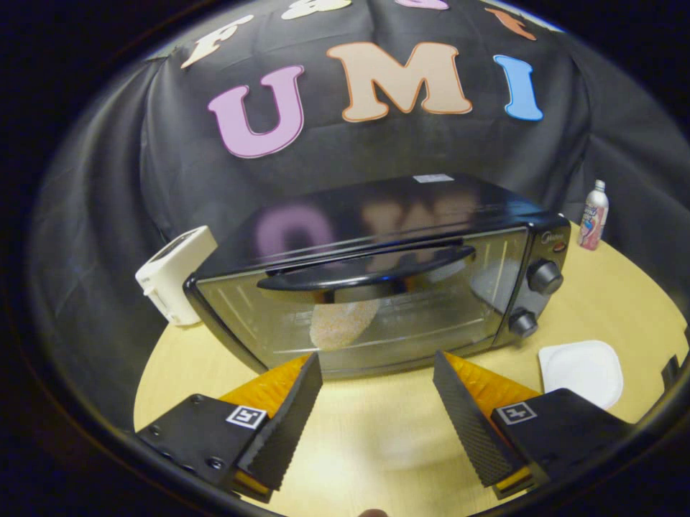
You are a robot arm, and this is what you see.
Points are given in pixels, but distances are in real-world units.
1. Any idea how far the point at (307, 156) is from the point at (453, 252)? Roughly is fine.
541 mm.
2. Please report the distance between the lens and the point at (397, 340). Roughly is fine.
197 mm.
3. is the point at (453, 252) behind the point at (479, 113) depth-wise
No.
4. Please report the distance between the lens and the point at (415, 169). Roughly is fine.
553 mm.
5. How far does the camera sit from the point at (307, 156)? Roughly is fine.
551 mm.
